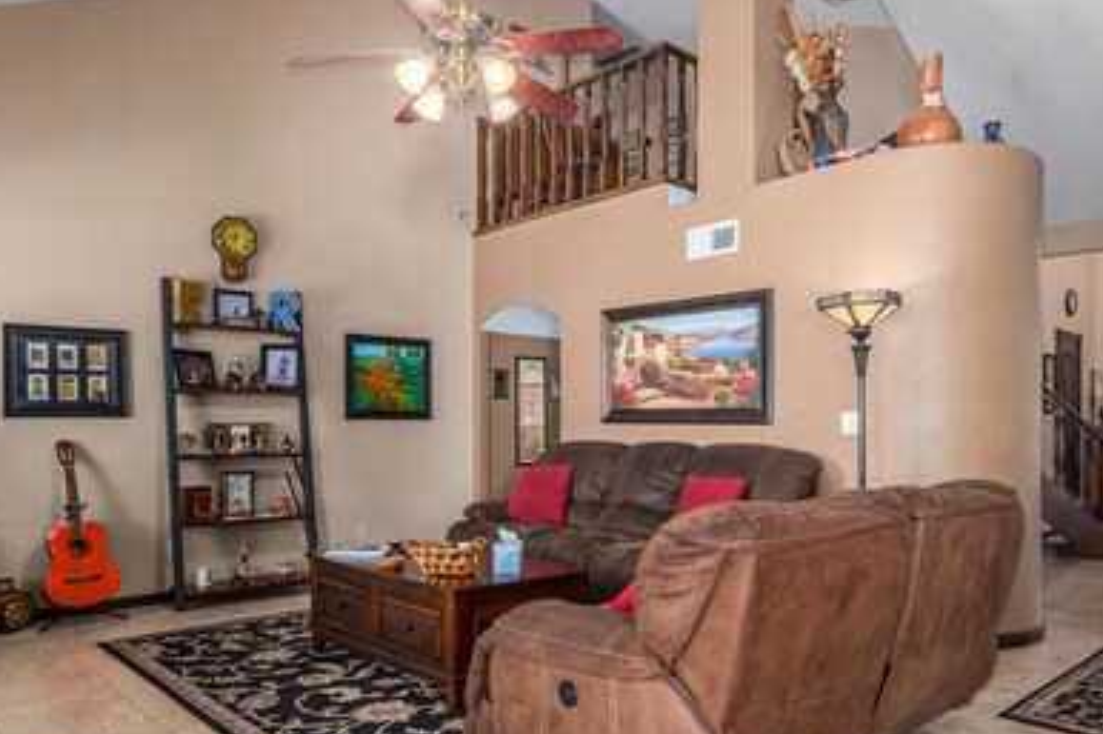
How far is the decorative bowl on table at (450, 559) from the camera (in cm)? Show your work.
Endpoints: (407, 556), (486, 554)
True size ~ 33.0 cm
Size in pixels = sqrt((486 - 407)**2 + (556 - 554)**2) = 79 px
Focal length ~ 860 px
Depth = focal length * true size / size in pixels = 860 * 33.0 / 79 = 359.2 cm
